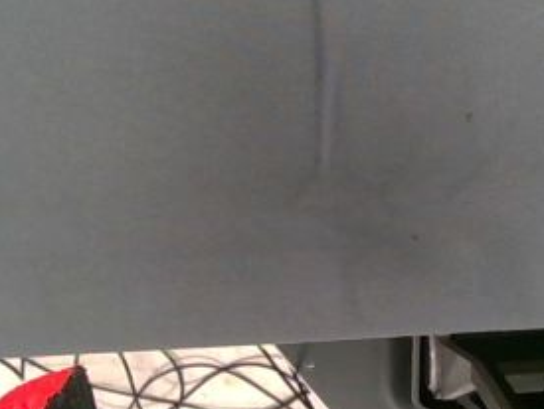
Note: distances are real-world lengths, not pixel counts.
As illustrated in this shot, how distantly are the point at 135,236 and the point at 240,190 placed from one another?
0.124 feet

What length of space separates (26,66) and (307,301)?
117mm

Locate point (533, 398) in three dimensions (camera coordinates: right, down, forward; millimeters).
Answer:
(276, 205, 790)

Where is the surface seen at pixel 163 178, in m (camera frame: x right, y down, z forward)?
(-0.034, -0.008, 0.247)

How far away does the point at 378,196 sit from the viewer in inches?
9.85

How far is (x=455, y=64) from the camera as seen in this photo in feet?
0.761

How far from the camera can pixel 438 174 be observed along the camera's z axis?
0.247 metres

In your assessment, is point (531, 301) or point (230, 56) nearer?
point (230, 56)

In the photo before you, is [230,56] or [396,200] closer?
[230,56]

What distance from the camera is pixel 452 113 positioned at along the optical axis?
239 mm

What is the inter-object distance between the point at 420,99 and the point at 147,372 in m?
1.090

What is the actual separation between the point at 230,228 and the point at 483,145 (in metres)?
0.086

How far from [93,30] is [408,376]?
30.36 inches

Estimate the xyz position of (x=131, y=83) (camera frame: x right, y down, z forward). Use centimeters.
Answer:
(-4.1, -3.6, 23.4)

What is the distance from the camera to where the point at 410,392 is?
928 mm

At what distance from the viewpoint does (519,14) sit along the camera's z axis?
0.741ft

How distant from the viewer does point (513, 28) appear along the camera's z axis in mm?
228

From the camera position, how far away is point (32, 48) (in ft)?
0.752

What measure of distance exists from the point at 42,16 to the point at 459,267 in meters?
0.155

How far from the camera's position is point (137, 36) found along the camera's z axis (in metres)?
0.228

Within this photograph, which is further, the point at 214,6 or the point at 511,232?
the point at 511,232
